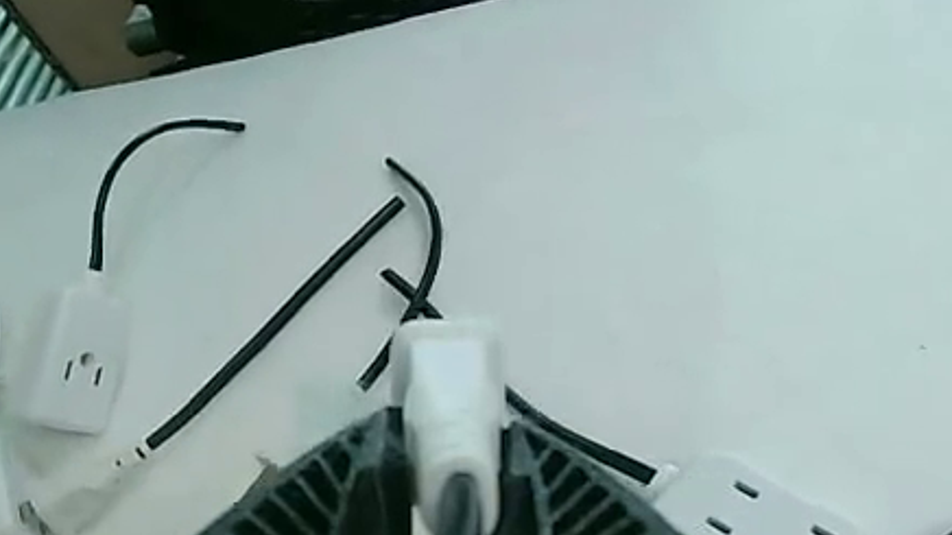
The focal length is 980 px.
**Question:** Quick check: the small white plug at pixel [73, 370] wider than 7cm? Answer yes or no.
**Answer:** no

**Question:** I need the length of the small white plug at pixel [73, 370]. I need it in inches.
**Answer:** 2.1in

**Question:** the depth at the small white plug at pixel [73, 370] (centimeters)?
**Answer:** 33.2cm

